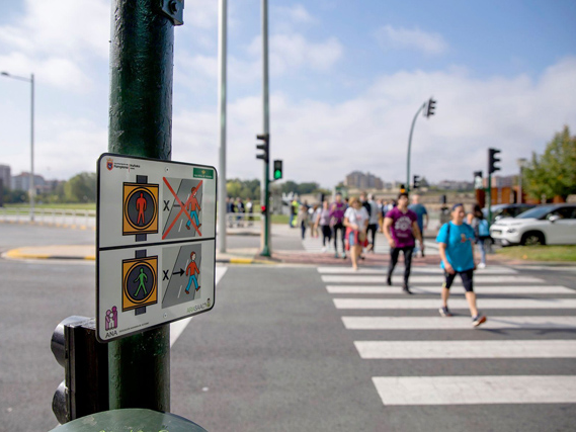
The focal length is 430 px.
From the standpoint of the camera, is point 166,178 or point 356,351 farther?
point 356,351

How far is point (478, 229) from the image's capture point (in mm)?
11618

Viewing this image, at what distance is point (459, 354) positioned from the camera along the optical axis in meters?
5.08

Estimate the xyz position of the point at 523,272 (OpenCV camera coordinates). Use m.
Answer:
(6.00, 1.44, 10.87)

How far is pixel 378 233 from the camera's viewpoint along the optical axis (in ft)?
78.5

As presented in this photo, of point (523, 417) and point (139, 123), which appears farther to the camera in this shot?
point (523, 417)

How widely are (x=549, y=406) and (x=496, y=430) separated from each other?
2.56 feet

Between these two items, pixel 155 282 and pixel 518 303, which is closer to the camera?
pixel 155 282

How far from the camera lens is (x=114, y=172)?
128 centimetres

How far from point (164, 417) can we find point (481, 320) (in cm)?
576

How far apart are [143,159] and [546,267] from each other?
1306cm

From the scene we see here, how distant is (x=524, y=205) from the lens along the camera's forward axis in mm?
22013

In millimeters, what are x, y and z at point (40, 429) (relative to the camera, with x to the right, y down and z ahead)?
(-1936, 1674, 3326)

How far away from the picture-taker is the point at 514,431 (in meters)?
3.36

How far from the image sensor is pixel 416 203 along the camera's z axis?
1174cm

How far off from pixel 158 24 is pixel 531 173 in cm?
4895

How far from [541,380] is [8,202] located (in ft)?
238

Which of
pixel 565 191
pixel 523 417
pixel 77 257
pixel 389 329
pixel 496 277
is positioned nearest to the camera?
pixel 523 417

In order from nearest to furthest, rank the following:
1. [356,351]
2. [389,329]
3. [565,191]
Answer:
[356,351]
[389,329]
[565,191]

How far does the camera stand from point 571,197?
5014 cm

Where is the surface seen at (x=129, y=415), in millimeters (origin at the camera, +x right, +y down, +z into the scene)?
(-501, 629, 1340)

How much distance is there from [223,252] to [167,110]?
1244 cm

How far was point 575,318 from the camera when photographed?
6703mm
